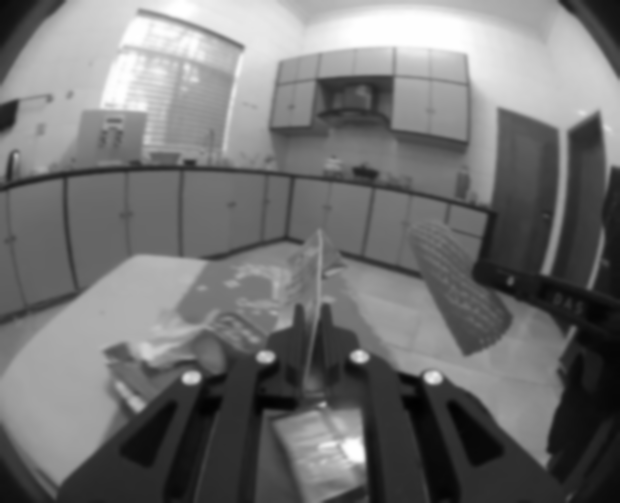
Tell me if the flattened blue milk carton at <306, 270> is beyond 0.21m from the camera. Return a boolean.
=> false
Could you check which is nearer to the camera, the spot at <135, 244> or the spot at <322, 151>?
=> the spot at <135, 244>
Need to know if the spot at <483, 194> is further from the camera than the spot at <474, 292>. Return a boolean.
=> true
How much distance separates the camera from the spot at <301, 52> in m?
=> 2.73m
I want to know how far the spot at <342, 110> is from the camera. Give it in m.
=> 2.22m
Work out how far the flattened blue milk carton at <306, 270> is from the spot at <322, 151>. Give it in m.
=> 3.10m
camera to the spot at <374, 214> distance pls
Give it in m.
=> 2.23m
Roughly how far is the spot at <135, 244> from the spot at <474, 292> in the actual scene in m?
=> 1.73m
